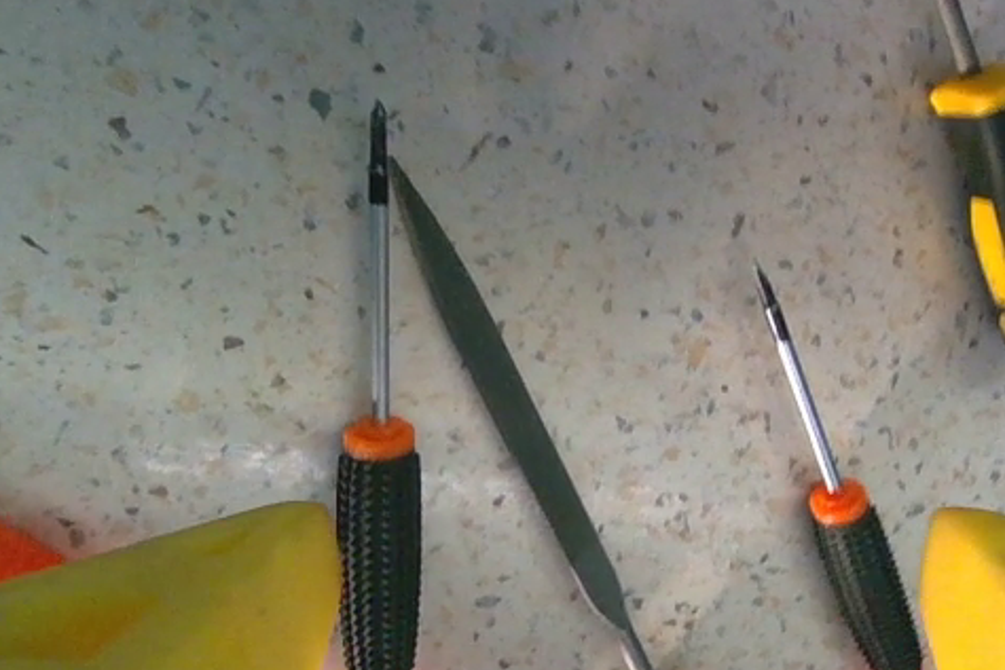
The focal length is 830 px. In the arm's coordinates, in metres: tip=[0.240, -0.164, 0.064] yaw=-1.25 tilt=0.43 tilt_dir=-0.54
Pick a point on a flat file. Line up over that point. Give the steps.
Flat file: pixel (500, 377)
Spot straight below the gripper: (530, 391)
Offset right in the image ≈ -0.005 m
Offset up in the image ≈ 0.004 m
Image right, in the arm's axes = (cos(yaw), sin(yaw)) = (cos(-1.25), sin(-1.25)) = (0.315, -0.949)
Image up, in the arm's axes = (-sin(yaw), cos(yaw)) = (0.949, 0.315)
Move = offset right × image right + offset up × image up = -0.005 × (0.315, -0.949) + 0.004 × (0.949, 0.315) = (0.002, 0.006) m
Goal = tip + move = (0.240, -0.164) + (0.002, 0.006) = (0.242, -0.158) m
Length of the move = √(0.002² + 0.006²) = 0.006 m
Already lined up (within 0.02 m)? 0.006 < 0.02, so yes
